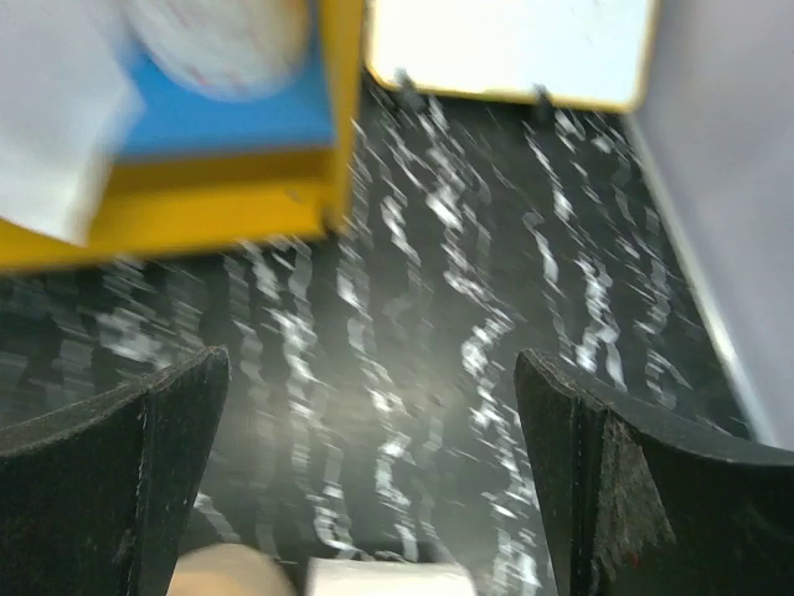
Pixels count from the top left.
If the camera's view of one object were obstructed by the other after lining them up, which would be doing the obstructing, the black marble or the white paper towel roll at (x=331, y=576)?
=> the white paper towel roll
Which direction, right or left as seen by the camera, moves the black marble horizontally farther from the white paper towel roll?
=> right
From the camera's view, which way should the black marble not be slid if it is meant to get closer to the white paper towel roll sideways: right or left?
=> right
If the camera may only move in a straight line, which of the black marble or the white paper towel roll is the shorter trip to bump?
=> the white paper towel roll
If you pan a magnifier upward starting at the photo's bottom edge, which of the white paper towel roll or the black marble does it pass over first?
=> the white paper towel roll
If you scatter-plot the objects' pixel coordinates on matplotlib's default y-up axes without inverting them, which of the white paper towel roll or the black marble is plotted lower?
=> the black marble
